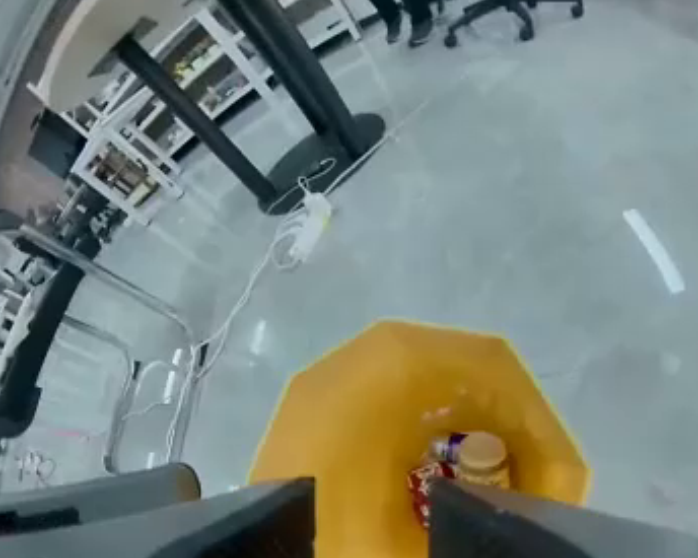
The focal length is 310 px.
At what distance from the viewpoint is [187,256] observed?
1.390 meters

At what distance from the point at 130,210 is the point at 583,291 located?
3.042 metres

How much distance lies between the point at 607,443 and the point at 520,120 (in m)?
0.811

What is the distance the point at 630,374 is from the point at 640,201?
13.92 inches

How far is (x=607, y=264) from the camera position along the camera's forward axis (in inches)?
16.68

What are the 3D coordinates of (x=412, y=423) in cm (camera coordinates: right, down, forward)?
(8.0, 18.0, 35.0)

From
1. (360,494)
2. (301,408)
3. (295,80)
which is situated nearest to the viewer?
(301,408)

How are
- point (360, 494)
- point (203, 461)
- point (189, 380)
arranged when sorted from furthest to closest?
point (189, 380)
point (203, 461)
point (360, 494)

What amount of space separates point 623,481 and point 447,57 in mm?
1636

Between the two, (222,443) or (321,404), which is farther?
(222,443)

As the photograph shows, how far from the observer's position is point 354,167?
0.996 metres

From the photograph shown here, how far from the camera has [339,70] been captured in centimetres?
199.0

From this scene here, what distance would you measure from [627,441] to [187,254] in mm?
1647

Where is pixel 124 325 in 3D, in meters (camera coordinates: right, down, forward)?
(-1.201, 0.208, 1.443)

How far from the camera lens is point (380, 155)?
977 millimetres

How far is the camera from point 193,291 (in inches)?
44.77

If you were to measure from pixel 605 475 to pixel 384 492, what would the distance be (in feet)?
0.971

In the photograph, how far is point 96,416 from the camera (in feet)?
3.674

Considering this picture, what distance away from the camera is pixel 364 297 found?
0.657m

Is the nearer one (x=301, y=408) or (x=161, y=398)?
(x=301, y=408)

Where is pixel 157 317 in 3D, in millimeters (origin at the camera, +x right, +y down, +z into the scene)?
(-840, 144, 1229)

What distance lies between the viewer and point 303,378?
0.244 metres

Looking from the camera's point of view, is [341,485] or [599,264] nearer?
[341,485]
